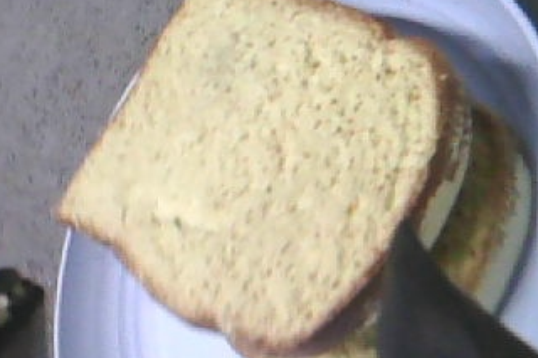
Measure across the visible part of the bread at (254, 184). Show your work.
Physical size ≈ 10.5 cm
Endpoints: (181, 315), (352, 9)
Size in pixels = sqrt((352 - 181)^2 + (315 - 9)^2) = 351 px
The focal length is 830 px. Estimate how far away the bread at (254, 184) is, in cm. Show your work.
Distance from the camera = focal length * physical size / size in pixels = 830 * 10.5 / 351 = 24.8 cm
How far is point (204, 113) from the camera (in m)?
0.272
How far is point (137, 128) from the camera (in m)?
0.291
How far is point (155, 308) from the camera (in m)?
0.344
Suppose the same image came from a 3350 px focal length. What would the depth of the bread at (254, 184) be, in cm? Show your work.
Distance from the camera = focal length * physical size / size in pixels = 3350 * 10.5 / 351 = 100.2 cm
